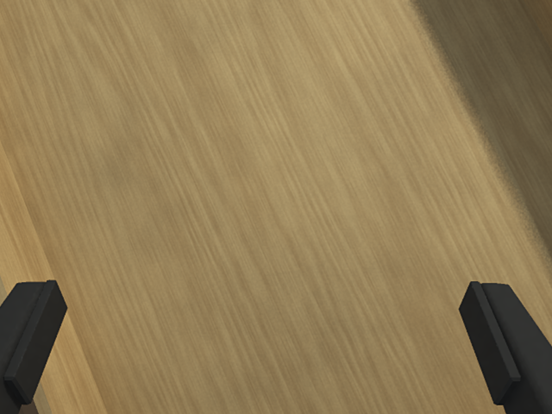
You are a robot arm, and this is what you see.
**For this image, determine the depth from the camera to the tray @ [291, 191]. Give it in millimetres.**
164 mm

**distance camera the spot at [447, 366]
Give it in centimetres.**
15.4 cm

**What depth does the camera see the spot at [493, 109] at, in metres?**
0.157 m

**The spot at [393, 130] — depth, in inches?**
6.3 in

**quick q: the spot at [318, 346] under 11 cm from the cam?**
nope

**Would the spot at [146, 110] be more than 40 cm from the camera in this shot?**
nope

